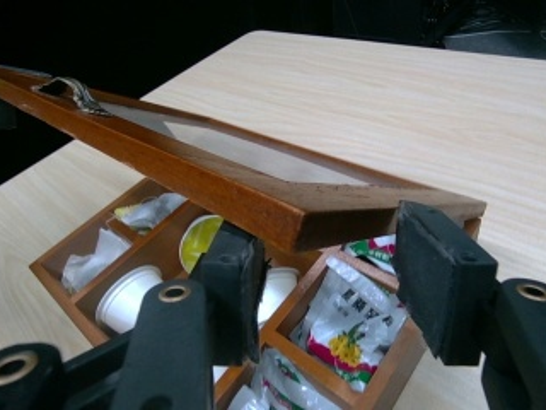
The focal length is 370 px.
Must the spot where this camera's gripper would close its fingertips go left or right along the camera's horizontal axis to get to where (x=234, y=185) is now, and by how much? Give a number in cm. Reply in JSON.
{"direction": "left", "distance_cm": 2.4}

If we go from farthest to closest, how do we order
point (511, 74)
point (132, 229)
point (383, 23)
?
point (383, 23) > point (511, 74) > point (132, 229)

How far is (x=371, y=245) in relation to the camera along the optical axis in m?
0.228

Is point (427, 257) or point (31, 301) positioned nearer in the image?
point (427, 257)

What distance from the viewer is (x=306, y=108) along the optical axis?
45.5 centimetres

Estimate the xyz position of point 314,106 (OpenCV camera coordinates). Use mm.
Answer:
(52, -121, 455)

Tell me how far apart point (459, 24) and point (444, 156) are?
1883mm

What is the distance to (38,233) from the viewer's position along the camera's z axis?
0.405m

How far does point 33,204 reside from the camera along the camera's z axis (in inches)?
17.67

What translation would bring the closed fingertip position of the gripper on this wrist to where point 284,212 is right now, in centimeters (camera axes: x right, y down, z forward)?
(-1.4, -0.5, -4.2)

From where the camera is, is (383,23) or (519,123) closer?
(519,123)

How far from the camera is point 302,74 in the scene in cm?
52.6

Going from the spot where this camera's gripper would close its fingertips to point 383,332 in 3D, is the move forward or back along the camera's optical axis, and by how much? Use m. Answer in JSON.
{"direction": "forward", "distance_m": 0.081}

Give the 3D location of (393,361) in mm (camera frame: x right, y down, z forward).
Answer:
(57, 75, 173)

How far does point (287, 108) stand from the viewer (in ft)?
1.528

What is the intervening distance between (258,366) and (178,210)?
0.145 m

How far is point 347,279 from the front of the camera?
21.4cm

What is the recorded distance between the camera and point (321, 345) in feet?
0.652

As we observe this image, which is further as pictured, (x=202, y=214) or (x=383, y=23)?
(x=383, y=23)

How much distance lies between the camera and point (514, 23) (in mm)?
1770

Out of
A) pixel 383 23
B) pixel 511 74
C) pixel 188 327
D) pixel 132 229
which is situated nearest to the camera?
pixel 188 327

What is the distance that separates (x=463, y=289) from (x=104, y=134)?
0.105m

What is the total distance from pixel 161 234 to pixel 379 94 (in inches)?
12.09

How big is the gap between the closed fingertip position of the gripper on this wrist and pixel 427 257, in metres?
0.039

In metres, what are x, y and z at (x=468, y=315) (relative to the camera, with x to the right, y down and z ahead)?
(0.037, 0.021, 0.068)

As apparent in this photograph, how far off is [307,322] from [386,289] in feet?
0.160

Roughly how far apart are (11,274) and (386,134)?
0.394 metres
